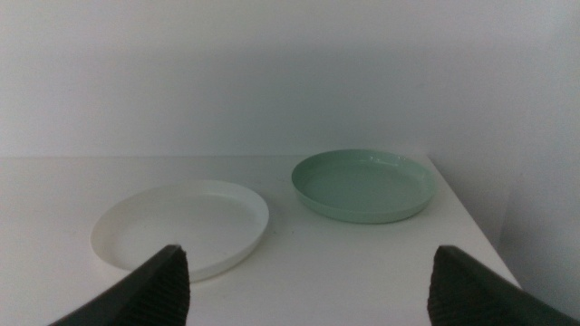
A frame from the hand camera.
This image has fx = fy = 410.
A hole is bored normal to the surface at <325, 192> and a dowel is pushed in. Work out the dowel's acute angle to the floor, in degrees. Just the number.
90
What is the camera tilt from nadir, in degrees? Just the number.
66
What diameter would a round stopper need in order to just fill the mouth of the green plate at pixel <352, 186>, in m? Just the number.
0.18
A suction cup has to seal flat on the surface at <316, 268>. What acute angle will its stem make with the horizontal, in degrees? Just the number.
90
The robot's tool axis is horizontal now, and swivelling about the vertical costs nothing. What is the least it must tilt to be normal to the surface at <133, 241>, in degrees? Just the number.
89
